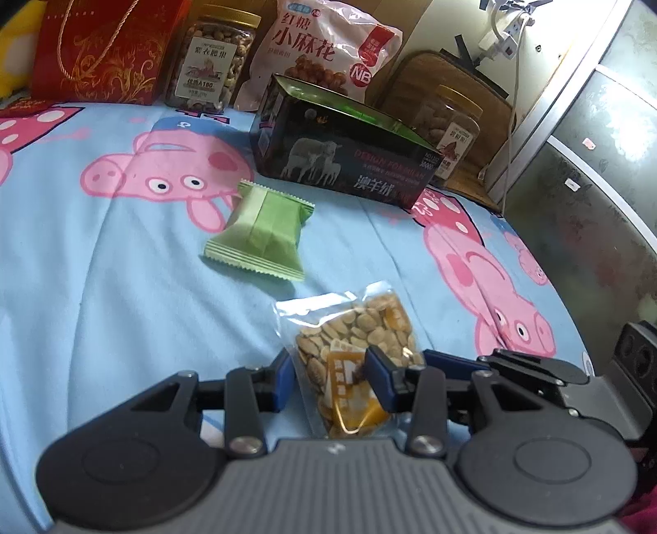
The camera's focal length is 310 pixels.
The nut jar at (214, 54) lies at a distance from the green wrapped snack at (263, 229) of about 12 inches.
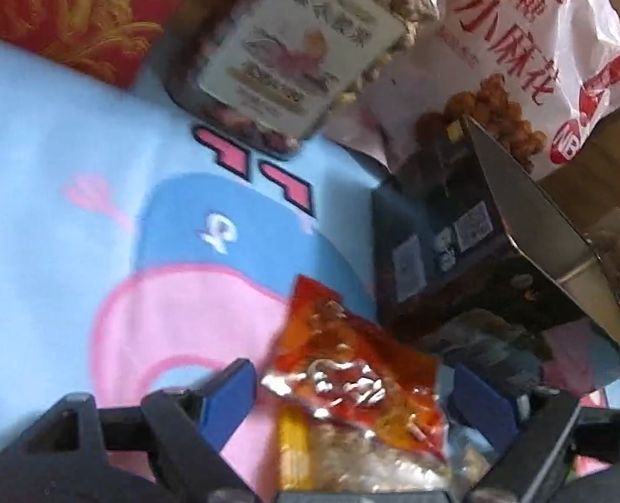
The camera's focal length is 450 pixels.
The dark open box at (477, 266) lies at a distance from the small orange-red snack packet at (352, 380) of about 3 inches.
